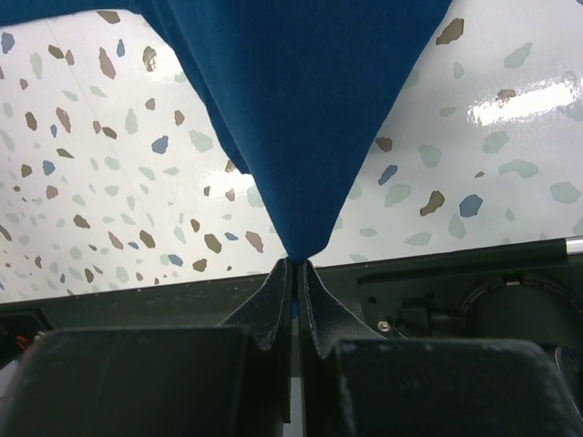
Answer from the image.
Q: Is the camera closer to the point at [248, 269] than to the point at [182, 339]?
a. Yes b. No
A: b. No
Q: The point at [553, 49] and the point at [402, 266]: which one is nearer to the camera?
a. the point at [402, 266] b. the point at [553, 49]
A: b. the point at [553, 49]
Q: Camera-wise, the point at [188, 148] or the point at [152, 284], which is closer?
a. the point at [152, 284] b. the point at [188, 148]
A: b. the point at [188, 148]
Q: Compute the norm of the vector from the point at [248, 269] to the point at [402, 266].
a. 0.215 m b. 0.369 m c. 0.125 m d. 0.073 m
A: c. 0.125 m
